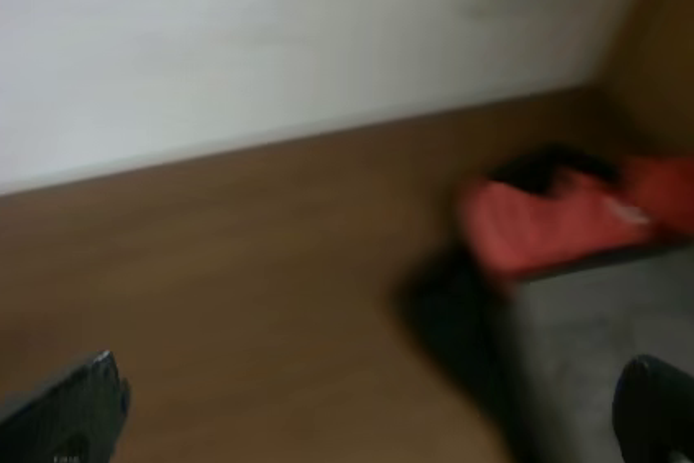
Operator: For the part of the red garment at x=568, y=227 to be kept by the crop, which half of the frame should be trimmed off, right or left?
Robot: left
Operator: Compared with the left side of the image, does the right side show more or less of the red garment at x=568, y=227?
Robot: more
